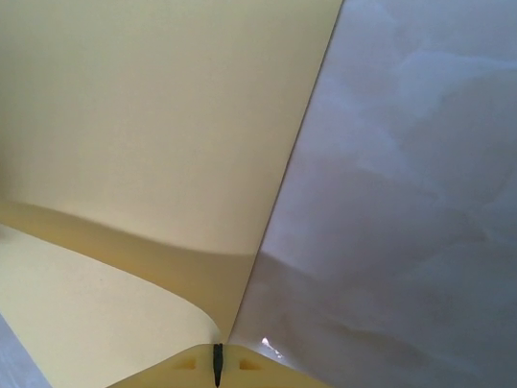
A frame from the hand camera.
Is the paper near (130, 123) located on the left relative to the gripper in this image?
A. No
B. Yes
B
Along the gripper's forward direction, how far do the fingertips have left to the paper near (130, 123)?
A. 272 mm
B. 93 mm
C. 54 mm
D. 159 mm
C
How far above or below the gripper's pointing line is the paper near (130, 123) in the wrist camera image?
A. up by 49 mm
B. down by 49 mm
A
